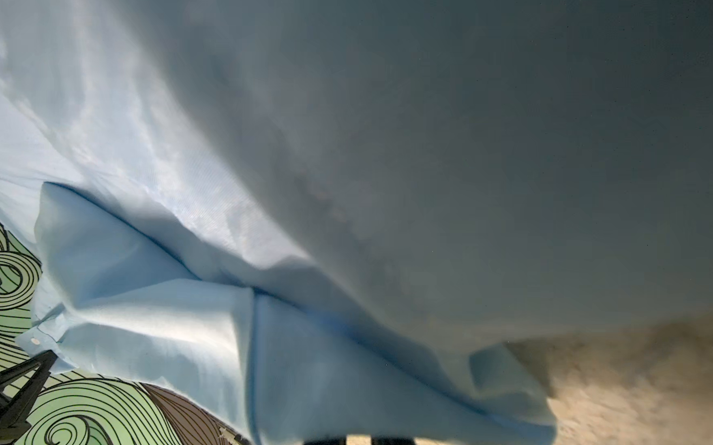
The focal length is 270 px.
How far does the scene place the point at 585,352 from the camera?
0.197ft

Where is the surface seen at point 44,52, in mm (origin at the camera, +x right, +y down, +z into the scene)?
(-80, -41, 71)

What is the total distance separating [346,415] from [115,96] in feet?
0.333

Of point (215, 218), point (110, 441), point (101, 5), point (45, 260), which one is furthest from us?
point (110, 441)

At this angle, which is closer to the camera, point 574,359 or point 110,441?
point 574,359

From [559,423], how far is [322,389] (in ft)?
0.223

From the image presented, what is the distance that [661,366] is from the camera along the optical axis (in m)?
0.053

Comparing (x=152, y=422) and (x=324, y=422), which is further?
(x=152, y=422)

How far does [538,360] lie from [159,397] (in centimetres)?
85.9

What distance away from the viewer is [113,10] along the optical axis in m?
0.057

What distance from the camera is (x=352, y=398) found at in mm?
81

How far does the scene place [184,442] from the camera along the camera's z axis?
0.662 metres

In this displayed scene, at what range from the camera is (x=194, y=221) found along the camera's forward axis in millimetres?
99

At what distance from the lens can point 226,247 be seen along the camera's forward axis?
10.1 centimetres

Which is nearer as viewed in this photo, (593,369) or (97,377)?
(593,369)

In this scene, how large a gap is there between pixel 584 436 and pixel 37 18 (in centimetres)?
17.0

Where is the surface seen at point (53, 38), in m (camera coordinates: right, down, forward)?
(-0.074, -0.042, 0.067)

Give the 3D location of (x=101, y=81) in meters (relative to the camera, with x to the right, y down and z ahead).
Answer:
(-0.065, -0.033, 0.070)

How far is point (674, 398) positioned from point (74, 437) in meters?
0.893

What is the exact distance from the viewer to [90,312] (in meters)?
0.131

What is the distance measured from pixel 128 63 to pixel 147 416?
2.783ft

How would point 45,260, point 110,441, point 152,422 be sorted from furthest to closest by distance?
point 152,422
point 110,441
point 45,260

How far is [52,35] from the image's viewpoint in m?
0.066
